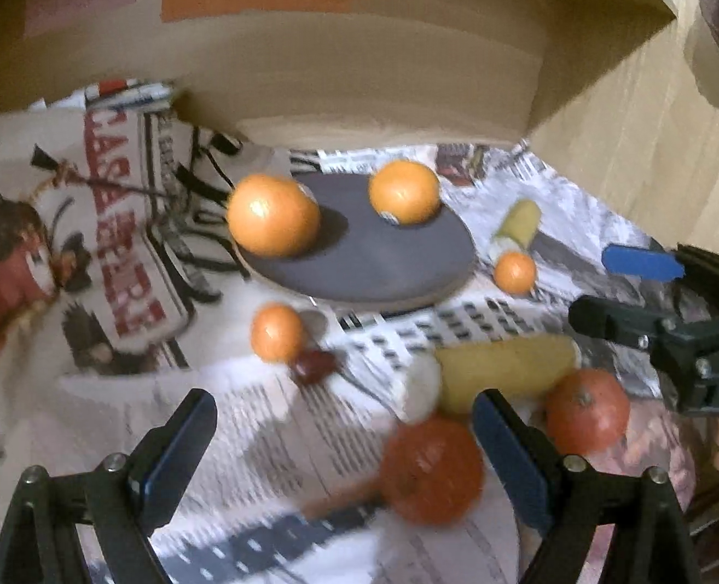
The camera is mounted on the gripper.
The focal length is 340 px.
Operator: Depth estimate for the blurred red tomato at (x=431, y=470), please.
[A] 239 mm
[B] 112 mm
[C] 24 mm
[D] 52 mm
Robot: [B]
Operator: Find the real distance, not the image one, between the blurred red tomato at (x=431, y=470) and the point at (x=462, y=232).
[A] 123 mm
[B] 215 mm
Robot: [B]
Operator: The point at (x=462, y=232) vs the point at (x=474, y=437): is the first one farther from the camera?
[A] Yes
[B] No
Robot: [A]
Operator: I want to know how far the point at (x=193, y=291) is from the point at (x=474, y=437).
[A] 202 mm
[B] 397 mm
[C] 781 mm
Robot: [A]
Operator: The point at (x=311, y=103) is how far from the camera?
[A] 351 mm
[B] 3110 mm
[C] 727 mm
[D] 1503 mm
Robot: [A]
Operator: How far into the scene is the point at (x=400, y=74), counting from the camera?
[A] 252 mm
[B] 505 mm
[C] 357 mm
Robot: [C]
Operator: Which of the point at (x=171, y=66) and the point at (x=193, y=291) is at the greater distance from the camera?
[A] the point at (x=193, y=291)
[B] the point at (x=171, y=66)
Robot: [B]
